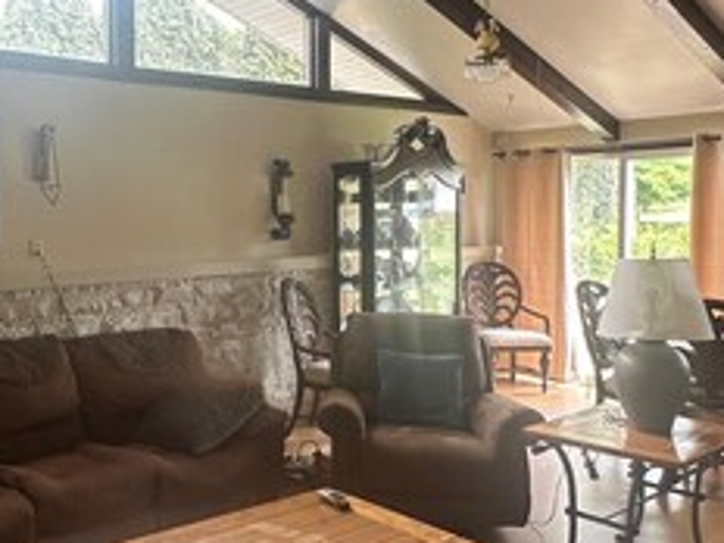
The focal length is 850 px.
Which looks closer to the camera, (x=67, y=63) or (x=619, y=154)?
(x=67, y=63)

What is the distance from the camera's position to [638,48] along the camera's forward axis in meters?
5.97

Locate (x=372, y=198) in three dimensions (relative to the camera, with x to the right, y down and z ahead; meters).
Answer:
(0.03, -0.51, 6.06)

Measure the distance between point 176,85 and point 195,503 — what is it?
2.57 m

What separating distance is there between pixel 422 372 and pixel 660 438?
3.32ft

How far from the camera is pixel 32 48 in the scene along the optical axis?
14.0 feet

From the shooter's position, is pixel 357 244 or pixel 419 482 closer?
pixel 419 482

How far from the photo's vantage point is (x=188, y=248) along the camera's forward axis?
204 inches

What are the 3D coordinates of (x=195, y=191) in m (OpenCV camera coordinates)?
(-1.05, -0.50, 5.19)

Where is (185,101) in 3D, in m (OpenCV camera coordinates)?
(-1.09, -1.05, 5.09)

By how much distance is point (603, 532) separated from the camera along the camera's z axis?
14.3ft

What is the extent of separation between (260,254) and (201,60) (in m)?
1.33

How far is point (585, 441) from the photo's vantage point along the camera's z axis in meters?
3.80

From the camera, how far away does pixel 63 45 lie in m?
4.44

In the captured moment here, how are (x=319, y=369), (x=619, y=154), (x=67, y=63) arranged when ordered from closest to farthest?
1. (x=67, y=63)
2. (x=319, y=369)
3. (x=619, y=154)

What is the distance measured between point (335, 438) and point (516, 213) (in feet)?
12.9

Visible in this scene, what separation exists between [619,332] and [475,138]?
165 inches

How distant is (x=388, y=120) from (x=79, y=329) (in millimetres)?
3136

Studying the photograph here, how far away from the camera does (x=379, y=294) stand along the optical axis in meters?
6.12

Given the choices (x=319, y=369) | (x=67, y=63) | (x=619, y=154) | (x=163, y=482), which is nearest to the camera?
(x=163, y=482)

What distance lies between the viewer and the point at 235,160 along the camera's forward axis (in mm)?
5456

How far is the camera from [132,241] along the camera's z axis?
4821 millimetres

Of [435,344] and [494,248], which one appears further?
[494,248]
